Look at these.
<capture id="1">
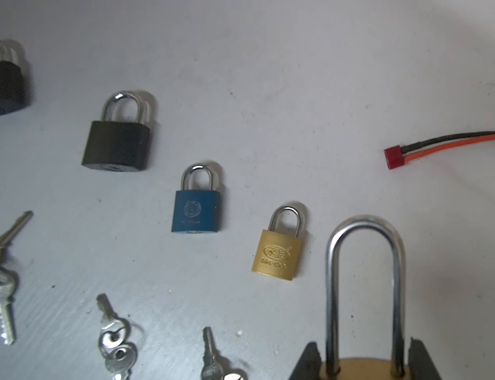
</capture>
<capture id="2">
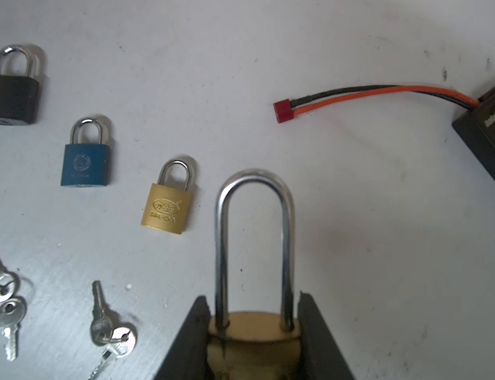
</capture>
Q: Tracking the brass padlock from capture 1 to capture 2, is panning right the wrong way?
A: yes
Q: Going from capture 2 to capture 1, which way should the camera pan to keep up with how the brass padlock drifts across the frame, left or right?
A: right
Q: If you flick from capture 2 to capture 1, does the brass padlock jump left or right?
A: right
